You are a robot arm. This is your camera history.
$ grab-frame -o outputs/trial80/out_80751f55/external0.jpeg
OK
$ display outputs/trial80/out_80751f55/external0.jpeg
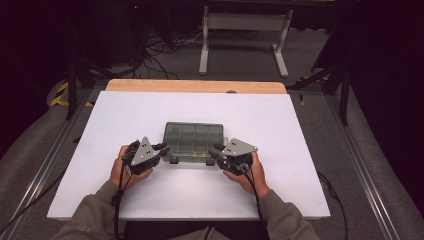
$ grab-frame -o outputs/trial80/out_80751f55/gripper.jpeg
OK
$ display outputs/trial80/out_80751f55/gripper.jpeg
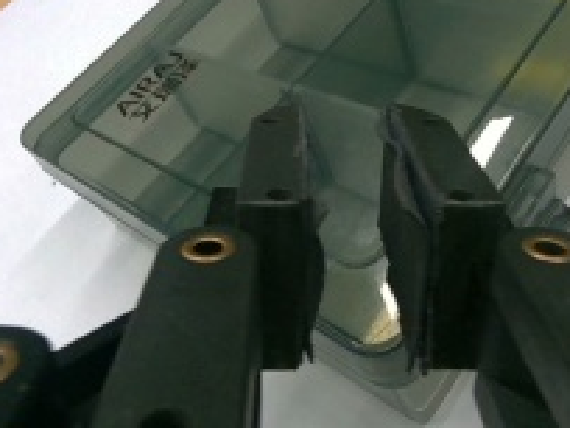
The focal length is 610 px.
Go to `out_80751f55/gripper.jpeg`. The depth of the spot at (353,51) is 173 mm.
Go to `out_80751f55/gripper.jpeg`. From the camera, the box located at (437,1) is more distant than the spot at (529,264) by 92 mm.
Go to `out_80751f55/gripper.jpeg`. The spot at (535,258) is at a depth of 73 mm.
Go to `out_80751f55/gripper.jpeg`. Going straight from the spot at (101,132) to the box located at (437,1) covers 104 mm.
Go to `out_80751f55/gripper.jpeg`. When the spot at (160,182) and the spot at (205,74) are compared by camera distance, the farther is the spot at (205,74).
